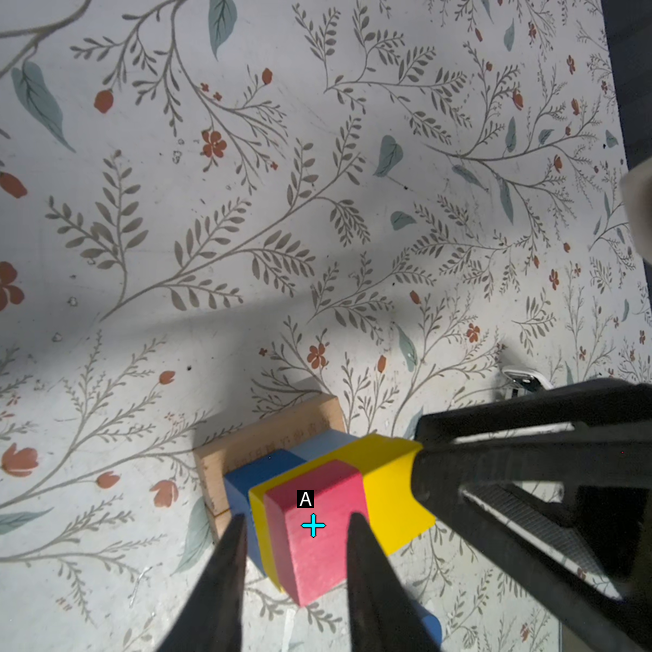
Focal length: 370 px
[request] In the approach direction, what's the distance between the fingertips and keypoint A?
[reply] 1.3 centimeters
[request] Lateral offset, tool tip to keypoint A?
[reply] 0.6 centimeters right
